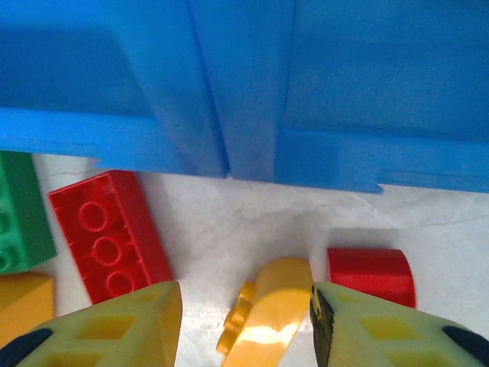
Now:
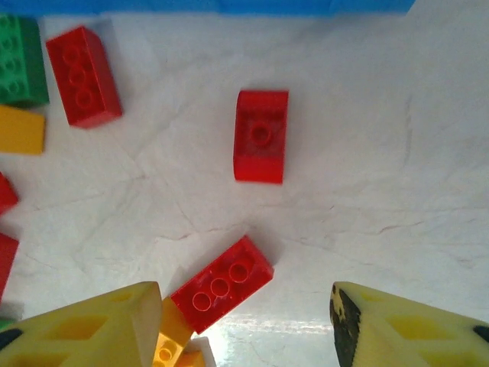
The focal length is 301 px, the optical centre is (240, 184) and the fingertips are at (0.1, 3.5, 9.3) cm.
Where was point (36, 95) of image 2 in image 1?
[37, 262]
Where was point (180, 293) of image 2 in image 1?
out of view
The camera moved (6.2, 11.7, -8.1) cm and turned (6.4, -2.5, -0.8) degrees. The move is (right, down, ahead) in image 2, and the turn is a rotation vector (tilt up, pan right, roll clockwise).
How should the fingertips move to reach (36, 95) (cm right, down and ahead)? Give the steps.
In image 1: (37, 262)
Lens distortion: small
With the camera's turn undone = (37, 262) rotated by (-6.4, 2.5, 0.8) degrees = (48, 293)
Shift in y = 293 − 95 = 198 px
Pixels from centre = 293 − 184 = 109 px
Depth = (focal length × move down − pixels from centre × move ahead) / shift = (301 × 11.7 − 109 × (-8.1)) / 198 = (3521.7 − (-882.9)) / 198 = 4404.6 / 198 = 22.2 cm
Right of the camera ≈ -15.3 cm
Down from the camera ≈ -6.6 cm
Offset = (right, down, depth) − fingertips = (-15.3, -6.6, 22.2) − (0.1, 3.5, 9.3) = (-15.4, -10.1, 12.9) cm
Between the fingers? no
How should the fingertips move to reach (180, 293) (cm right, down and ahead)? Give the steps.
In image 1: out of view, so can't triangulate
Depth by eye ≈ 19.9 cm
Right of the camera = (x − centre x) × depth / focal length = (180 − 240) × 19.9 / 301 = -4.0 cm
Down from the camera = (y − centre y) × depth / focal length = (293 − 184) × 19.9 / 301 = 7.2 cm
Offset = (right, down, depth) − fingertips = (-4.0, 7.2, 19.9) − (0.1, 3.5, 9.3) = (-4.1, 3.7, 10.6) cm
Between the fingers? no
